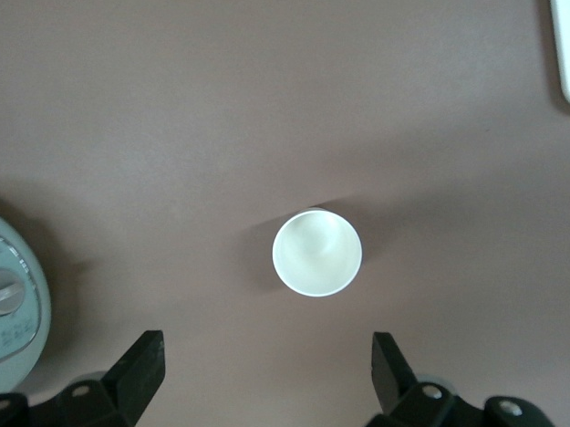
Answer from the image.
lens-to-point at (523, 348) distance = 0.407 m
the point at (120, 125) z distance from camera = 0.371 m
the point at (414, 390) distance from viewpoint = 0.105 m
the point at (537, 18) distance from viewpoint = 0.348 m
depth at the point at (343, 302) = 0.401 m
